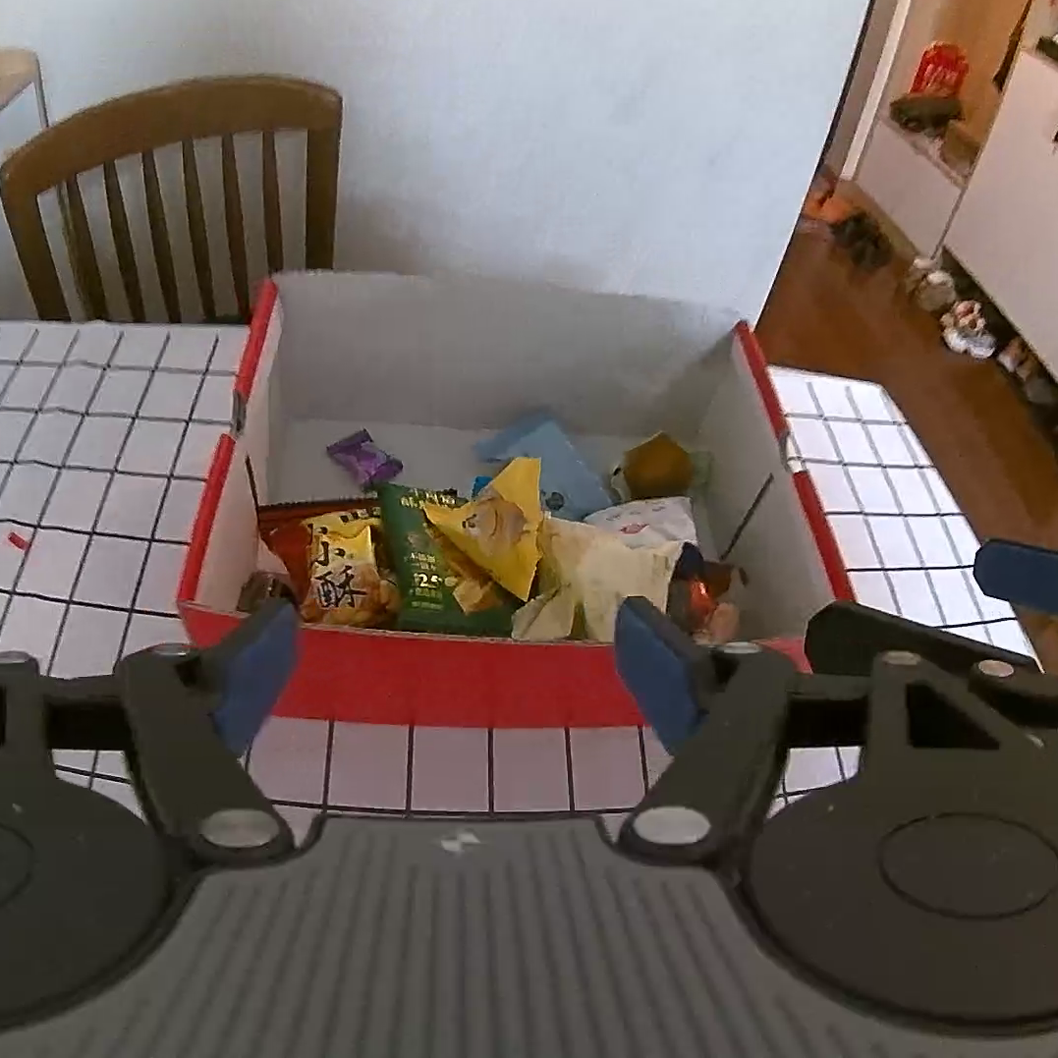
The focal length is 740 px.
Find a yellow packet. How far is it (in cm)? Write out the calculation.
Pixel: (498, 533)
Opposite edges: (483, 489), (532, 585)
Size in pixels = √((532 - 483)² + (585 - 489)²) = 108 px
Real size ≈ 4.7 cm
Distance = focal length × real size / size in pixels = 740 × 4.7 / 108 = 32.2 cm
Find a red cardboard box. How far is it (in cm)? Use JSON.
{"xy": [214, 509], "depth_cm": 28.8}
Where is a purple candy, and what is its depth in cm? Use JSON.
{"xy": [363, 457], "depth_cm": 44.2}
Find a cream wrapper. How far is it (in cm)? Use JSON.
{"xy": [601, 578], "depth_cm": 31.6}
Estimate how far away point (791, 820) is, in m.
0.06
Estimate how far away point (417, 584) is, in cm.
30.5
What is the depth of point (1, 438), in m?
0.43
